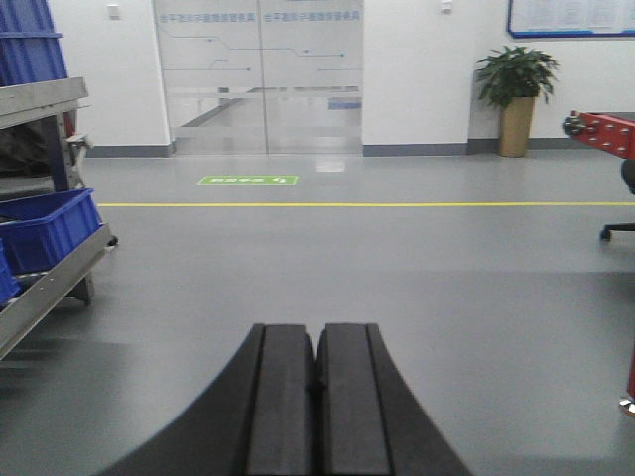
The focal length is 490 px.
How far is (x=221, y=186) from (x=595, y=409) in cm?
270.2

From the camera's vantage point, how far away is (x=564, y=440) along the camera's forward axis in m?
1.288

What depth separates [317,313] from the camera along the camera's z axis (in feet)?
6.181

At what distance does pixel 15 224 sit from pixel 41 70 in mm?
492

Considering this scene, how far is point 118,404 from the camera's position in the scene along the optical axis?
1.436 meters

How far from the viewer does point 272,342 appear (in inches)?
4.44

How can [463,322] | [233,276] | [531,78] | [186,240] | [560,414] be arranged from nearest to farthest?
[560,414] < [463,322] < [233,276] < [186,240] < [531,78]

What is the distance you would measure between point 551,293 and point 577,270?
298 millimetres

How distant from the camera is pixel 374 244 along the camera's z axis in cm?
251.3

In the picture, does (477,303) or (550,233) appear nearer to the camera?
(477,303)

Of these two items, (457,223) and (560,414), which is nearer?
(560,414)

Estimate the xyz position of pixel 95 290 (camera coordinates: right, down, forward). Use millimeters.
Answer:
(-899, 318, 2098)

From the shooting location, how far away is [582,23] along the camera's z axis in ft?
13.684

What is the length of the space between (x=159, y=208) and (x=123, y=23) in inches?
78.96

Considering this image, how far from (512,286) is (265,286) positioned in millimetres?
1042

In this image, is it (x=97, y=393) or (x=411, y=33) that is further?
(x=411, y=33)

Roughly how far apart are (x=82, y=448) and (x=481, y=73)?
4001 mm

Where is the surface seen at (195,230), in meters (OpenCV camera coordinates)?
(-0.620, 0.083, 2.743)

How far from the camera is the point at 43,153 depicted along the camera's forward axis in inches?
90.57

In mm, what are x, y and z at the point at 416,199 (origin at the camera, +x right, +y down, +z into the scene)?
(715, -104, 3192)

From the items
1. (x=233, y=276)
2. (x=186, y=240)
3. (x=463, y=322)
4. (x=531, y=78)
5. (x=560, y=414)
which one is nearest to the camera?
(x=560, y=414)

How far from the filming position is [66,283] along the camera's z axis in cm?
153.7

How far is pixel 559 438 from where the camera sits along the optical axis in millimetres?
1296
